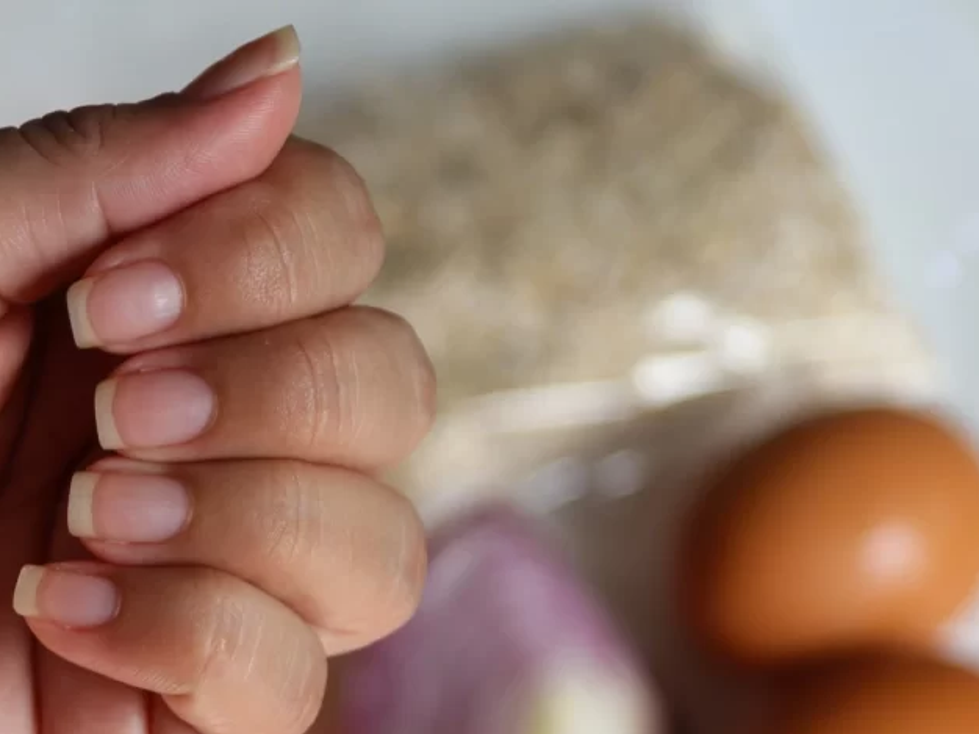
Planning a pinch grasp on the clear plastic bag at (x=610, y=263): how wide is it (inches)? 4.7 inches
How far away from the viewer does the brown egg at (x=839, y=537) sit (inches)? 13.7 inches
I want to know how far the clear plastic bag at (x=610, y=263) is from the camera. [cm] 37.3 centimetres
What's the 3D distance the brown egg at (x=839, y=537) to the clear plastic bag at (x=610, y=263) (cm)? 6.3 centimetres
